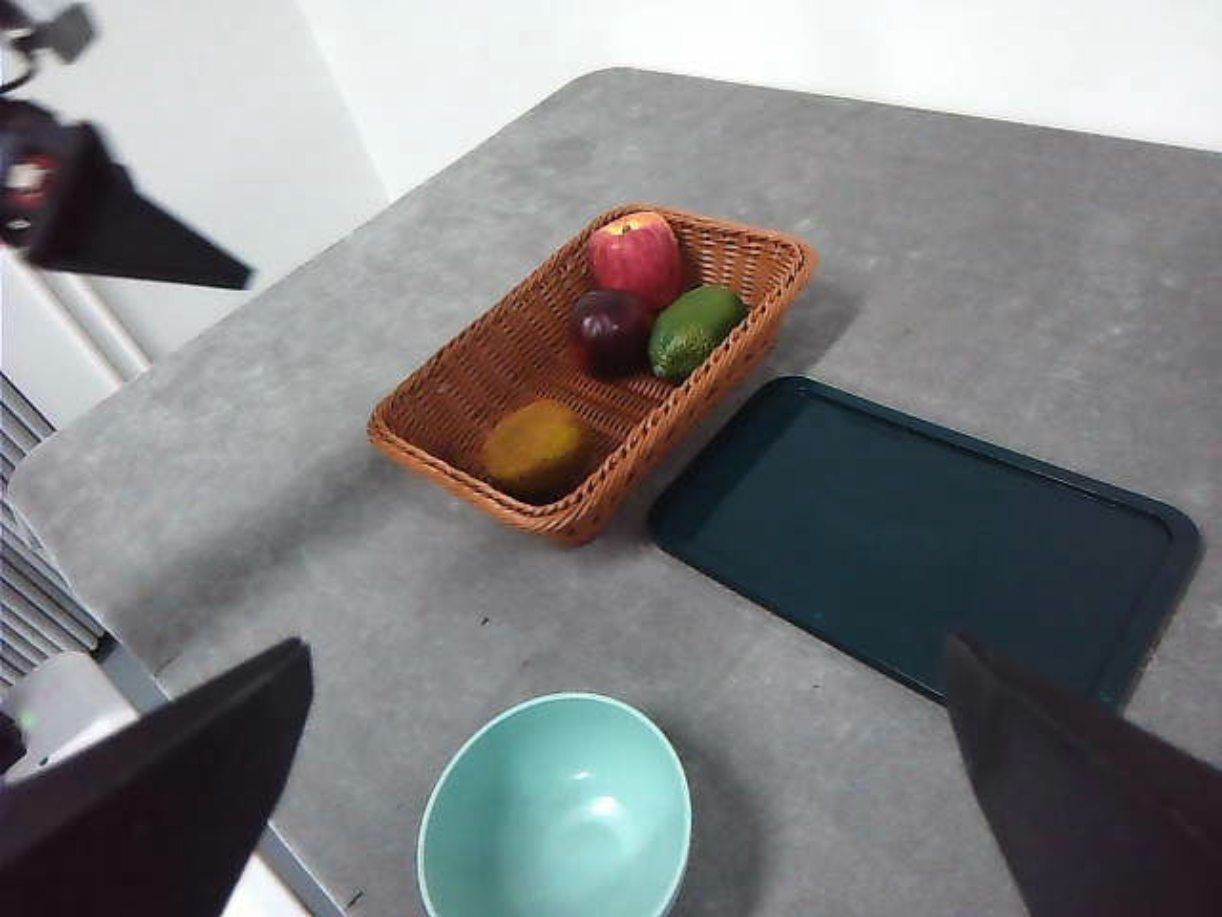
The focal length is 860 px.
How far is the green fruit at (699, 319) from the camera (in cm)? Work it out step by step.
Real span ~ 7.6 cm
Edges: (651, 368), (731, 288)
Span in the image = sqrt((731 - 651)**2 + (368 - 288)**2) = 113 px
Distance = focal length * real span / span in the image = 860 * 7.6 / 113 = 57.8 cm
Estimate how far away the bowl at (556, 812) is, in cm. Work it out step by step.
Real span ~ 12.0 cm
Edges: (426, 805), (692, 805)
Span in the image = 692 - 426 = 266 px
Distance = focal length * real span / span in the image = 860 * 12.0 / 266 = 38.8 cm
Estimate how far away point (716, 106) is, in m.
0.896
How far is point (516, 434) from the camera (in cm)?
53.8
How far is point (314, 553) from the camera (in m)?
0.584
